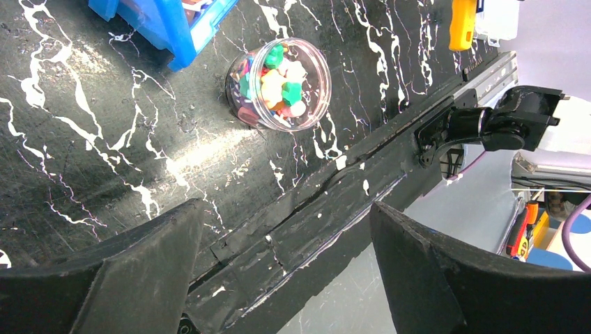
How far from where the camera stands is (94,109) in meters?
0.236

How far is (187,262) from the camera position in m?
0.127

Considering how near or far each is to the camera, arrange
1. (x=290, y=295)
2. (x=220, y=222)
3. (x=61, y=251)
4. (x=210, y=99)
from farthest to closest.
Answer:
1. (x=290, y=295)
2. (x=220, y=222)
3. (x=210, y=99)
4. (x=61, y=251)

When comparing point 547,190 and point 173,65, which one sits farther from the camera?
point 547,190

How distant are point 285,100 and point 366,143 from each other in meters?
0.184

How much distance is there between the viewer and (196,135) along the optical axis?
0.285 meters

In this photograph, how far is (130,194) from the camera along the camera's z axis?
25.8cm

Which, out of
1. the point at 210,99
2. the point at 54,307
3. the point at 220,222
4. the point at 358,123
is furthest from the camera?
the point at 358,123

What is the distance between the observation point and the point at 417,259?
0.093 meters

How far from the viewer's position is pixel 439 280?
0.263 feet

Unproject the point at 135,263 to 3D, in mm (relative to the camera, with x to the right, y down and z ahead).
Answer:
(-43, 26, 84)

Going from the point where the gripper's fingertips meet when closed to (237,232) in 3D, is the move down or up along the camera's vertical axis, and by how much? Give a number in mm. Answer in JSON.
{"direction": "down", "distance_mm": 51}

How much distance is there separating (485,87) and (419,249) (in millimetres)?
655

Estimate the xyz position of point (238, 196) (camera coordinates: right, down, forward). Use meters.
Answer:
(-0.055, 0.028, 0.318)

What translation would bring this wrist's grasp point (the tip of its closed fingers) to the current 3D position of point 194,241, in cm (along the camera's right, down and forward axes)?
(-4.1, 1.5, -1.4)

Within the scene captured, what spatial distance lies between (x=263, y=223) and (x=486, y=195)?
1.867 ft

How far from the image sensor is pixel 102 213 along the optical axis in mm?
248

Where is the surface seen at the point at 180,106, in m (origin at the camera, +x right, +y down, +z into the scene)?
(-0.100, -0.058, 0.274)

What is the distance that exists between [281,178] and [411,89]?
270 mm

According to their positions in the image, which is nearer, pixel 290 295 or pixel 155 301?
pixel 155 301

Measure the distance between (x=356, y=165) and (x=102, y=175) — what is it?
302mm

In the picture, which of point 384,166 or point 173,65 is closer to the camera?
point 173,65

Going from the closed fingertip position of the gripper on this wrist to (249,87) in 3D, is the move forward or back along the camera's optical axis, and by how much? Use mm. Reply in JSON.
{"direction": "forward", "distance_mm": 112}

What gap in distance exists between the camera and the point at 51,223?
9.01 inches

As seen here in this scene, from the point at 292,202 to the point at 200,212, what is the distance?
22.7 centimetres

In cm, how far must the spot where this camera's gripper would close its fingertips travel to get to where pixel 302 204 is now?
23.1

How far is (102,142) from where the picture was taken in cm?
24.2
